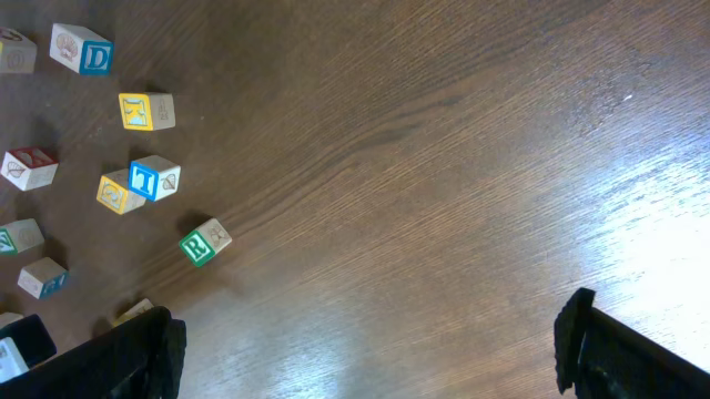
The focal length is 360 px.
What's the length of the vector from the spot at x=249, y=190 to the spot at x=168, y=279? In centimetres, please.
Between the spot at x=249, y=190 and the spot at x=168, y=279, the distance is 16.0 cm.
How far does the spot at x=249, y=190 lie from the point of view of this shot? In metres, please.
From the lens, the spot at x=249, y=190 is about 0.342 m away.
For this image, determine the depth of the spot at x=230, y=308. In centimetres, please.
Measured from the camera, the spot at x=230, y=308 is 39.5 cm away.
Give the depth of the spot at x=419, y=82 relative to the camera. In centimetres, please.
The spot at x=419, y=82 sits 27.8 cm from the camera.
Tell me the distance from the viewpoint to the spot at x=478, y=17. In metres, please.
The range from the camera to the spot at x=478, y=17 is 0.256 m.
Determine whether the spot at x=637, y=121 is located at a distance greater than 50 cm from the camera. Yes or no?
No
